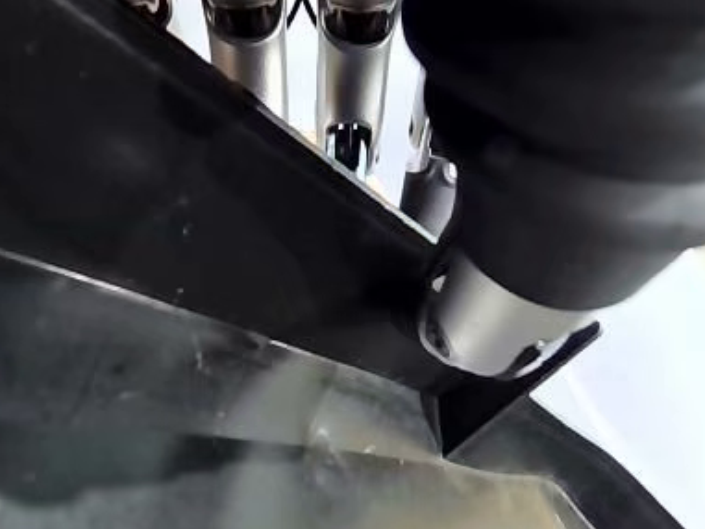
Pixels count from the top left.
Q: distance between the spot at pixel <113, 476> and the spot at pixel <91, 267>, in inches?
I get 1.6 inches.
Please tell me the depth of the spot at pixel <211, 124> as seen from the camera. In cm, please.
It's roughly 9.4 centimeters from the lens.
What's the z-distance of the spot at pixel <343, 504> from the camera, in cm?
Looks like 11.4 centimeters.
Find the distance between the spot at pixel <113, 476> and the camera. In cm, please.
Its depth is about 8.1 centimeters.
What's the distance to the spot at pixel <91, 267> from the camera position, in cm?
The depth is 10.3 centimeters.
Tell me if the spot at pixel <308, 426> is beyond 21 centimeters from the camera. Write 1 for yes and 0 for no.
0
